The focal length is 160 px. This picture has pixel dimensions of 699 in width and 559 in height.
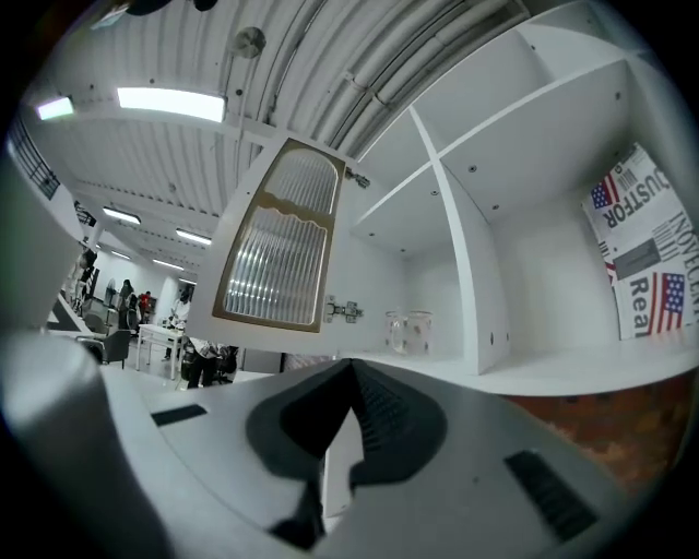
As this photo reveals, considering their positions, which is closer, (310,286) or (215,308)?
(215,308)

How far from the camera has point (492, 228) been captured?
320 millimetres

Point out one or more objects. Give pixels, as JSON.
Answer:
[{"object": "cup", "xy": [409, 332]}]

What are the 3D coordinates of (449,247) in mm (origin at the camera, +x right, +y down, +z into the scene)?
(278, -91, 430)

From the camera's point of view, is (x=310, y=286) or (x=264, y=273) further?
(x=310, y=286)

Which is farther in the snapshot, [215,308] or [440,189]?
[215,308]

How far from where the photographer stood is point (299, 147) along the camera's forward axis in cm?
43.6

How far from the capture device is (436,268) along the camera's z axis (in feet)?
1.492

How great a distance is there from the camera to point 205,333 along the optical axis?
228 mm

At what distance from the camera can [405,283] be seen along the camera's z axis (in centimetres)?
53.0

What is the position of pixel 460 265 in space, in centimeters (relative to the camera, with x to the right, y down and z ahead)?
(12.0, -1.5, 16.5)

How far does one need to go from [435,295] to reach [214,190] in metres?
2.931

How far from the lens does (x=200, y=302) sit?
0.235 metres

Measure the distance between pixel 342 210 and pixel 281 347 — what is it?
384 mm

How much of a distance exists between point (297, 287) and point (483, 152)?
1.390 ft

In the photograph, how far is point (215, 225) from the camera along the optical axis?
2.428 meters

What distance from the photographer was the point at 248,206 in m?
0.321

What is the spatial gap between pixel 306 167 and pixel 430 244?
17.23 inches
